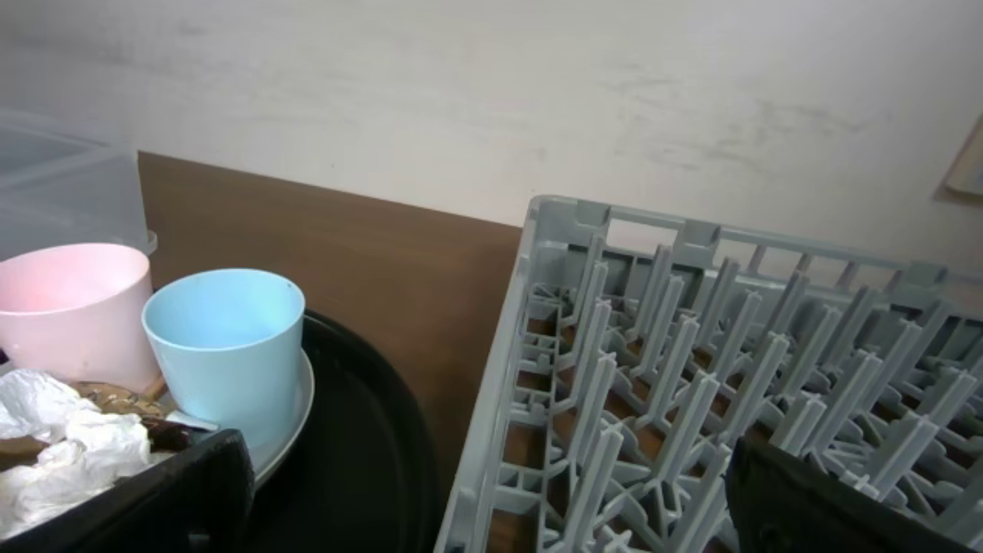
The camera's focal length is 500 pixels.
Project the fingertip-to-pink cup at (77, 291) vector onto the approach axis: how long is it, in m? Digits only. 0.188
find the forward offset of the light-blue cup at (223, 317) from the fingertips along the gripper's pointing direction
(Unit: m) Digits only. 0.183
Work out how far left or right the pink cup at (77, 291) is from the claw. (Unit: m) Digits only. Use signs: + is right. -0.243
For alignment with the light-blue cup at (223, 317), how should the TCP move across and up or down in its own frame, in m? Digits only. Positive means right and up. [-0.157, -0.073]
